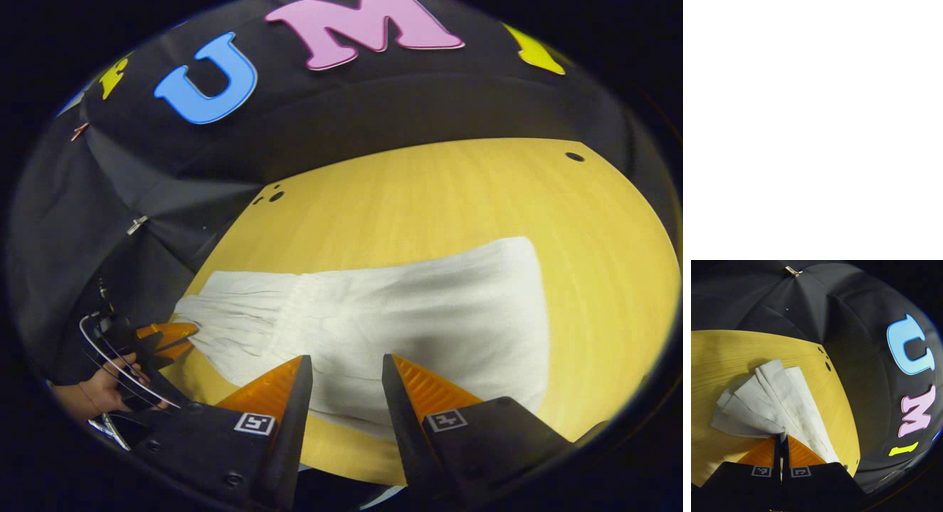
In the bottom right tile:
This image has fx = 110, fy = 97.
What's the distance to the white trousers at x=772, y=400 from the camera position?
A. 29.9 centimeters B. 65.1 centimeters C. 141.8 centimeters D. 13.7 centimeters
D.

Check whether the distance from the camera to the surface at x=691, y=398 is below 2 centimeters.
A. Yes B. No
B.

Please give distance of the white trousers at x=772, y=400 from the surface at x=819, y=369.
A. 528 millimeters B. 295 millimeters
B.

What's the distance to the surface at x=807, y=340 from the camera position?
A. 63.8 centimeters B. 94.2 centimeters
A.

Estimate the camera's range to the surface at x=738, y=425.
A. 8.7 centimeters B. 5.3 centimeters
A.

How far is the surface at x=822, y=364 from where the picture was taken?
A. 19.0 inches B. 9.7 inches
A.

